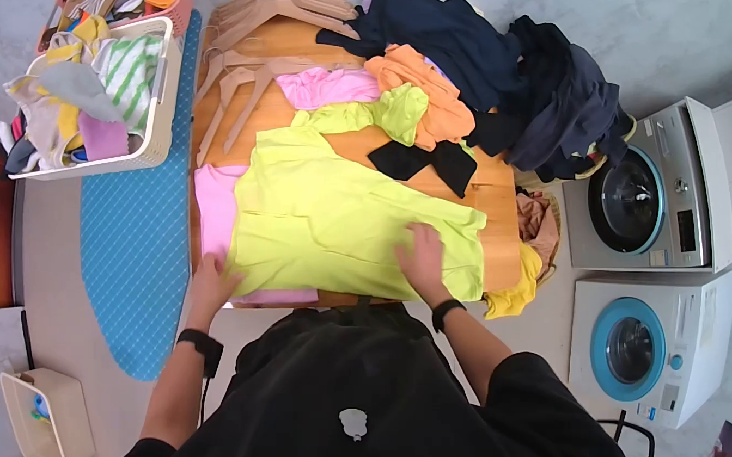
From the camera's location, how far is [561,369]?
168.3 cm

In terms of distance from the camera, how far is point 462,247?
745mm

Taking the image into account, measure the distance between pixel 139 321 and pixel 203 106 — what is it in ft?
1.69

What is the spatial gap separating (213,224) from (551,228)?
976 millimetres

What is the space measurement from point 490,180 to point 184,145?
710 mm

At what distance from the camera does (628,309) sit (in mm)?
1207

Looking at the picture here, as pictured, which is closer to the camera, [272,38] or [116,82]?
[116,82]

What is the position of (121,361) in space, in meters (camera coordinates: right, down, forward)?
(-0.527, 0.299, 0.548)

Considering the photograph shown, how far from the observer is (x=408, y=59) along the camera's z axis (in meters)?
0.65

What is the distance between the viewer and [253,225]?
2.120 feet

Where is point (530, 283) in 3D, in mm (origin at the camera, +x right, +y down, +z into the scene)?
(543, 179, 1003)

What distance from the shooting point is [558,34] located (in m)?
0.71

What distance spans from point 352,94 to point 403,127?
0.15m

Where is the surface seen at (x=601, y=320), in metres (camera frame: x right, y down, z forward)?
(1.205, 0.461, 1.343)

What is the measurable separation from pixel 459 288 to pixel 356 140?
41.0 centimetres

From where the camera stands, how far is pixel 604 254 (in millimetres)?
1368

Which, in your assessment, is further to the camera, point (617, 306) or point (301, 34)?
point (617, 306)

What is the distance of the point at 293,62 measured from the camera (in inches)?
28.10

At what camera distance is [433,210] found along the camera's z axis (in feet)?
2.43

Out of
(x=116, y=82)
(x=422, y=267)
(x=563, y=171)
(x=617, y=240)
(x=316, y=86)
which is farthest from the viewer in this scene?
(x=617, y=240)

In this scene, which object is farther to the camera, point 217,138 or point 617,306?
point 617,306

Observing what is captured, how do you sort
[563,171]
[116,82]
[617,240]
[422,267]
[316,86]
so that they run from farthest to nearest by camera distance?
[617,240], [563,171], [316,86], [422,267], [116,82]

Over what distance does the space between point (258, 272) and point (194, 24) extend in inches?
24.60
